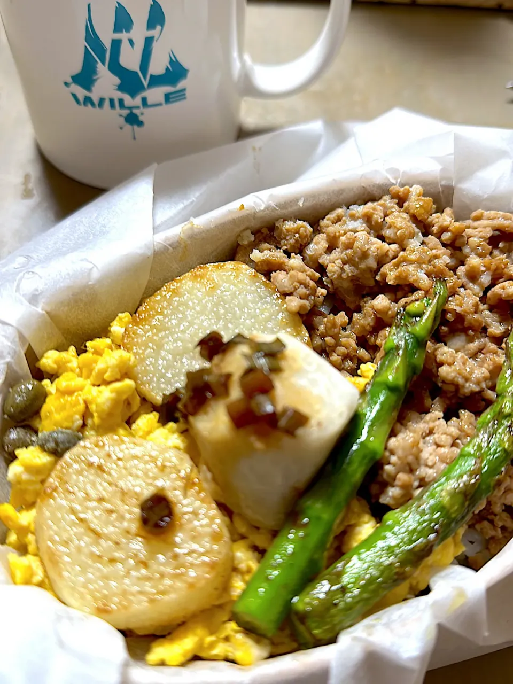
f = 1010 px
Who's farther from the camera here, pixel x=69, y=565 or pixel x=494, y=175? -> pixel x=494, y=175
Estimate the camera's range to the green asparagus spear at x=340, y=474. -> 0.272 metres
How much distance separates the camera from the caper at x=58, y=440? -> 0.285 metres
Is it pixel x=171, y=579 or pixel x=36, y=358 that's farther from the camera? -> pixel x=36, y=358
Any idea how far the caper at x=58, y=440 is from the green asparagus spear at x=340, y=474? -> 0.080 metres
